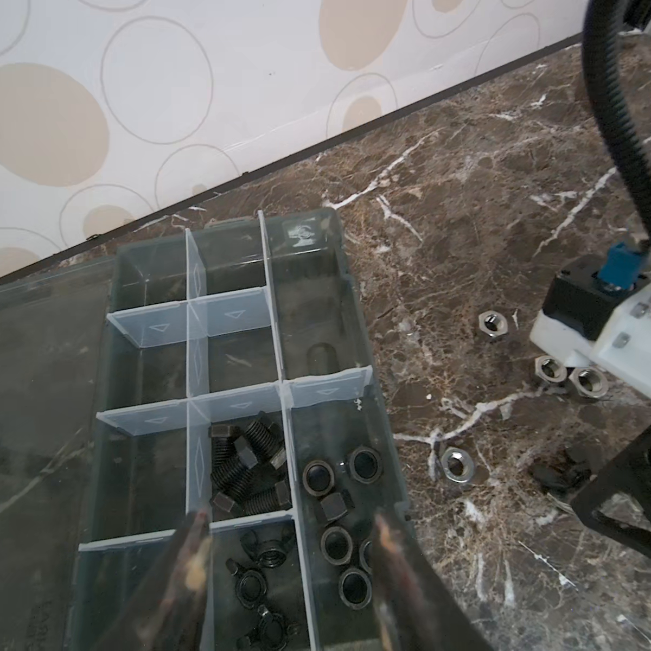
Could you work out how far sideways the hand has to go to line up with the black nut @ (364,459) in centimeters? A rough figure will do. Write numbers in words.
Right: five centimetres.
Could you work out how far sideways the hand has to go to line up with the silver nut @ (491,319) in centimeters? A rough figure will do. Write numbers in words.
Right: seventeen centimetres.
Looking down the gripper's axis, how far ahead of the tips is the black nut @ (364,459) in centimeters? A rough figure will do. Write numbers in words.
Twelve centimetres.
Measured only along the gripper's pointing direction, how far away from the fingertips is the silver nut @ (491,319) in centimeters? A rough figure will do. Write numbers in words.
Twenty-one centimetres.
